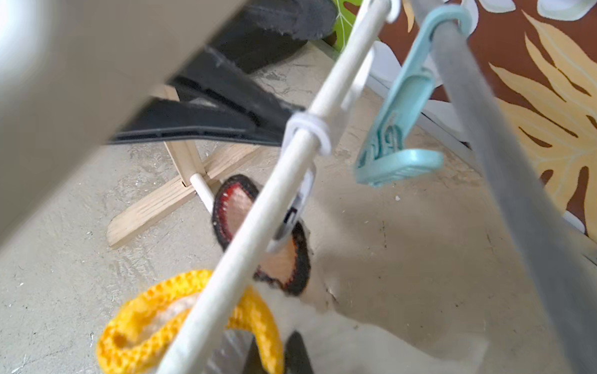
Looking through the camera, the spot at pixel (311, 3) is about 12.5cm away.
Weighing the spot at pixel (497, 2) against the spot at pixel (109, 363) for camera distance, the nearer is the spot at pixel (109, 363).
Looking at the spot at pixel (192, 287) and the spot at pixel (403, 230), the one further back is the spot at pixel (403, 230).
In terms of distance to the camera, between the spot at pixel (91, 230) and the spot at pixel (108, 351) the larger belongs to the spot at pixel (91, 230).
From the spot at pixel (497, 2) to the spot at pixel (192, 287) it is 38.4cm.
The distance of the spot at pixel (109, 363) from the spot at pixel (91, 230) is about 34.7cm.
